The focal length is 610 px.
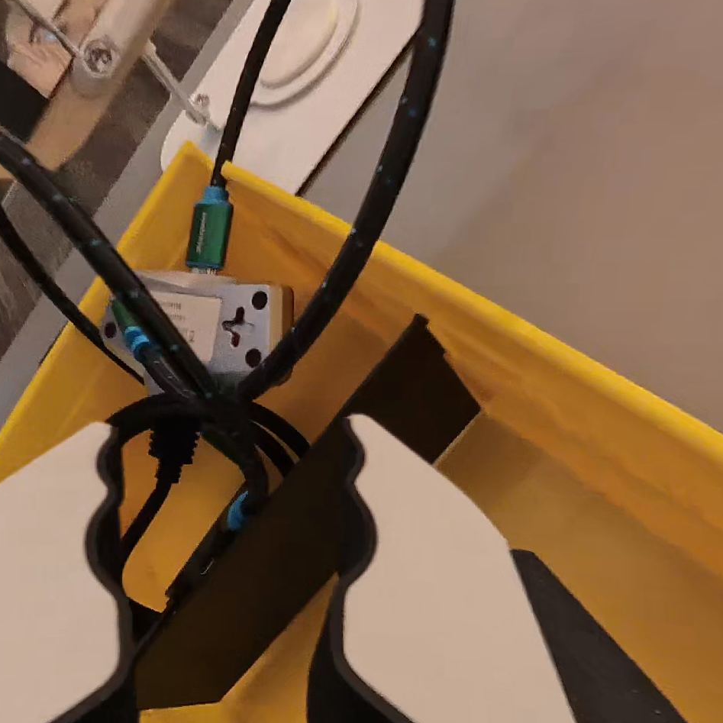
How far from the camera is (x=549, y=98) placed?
0.326 m

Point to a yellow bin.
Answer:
[629, 495]

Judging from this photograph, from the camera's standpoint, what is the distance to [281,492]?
0.213 m

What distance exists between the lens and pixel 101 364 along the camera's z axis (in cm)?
29.6

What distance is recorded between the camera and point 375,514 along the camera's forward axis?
0.098 metres

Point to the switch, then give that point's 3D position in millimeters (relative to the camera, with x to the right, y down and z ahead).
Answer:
(217,321), at (-61, -15, 251)

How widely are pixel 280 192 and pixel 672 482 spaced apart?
15.6 cm

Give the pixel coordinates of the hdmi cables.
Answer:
(408, 118)

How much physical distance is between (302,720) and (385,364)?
0.544 ft

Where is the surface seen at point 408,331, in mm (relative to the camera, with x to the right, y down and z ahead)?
(12, -7, 212)

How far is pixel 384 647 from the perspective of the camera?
7.3 cm

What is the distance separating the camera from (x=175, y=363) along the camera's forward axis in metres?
0.149

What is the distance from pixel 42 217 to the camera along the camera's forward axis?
2211mm

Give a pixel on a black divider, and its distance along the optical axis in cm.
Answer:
(264, 591), 24.0 cm

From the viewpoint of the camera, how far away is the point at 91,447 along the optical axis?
10.5 centimetres

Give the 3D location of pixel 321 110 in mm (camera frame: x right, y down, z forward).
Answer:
(-30, -144, 401)
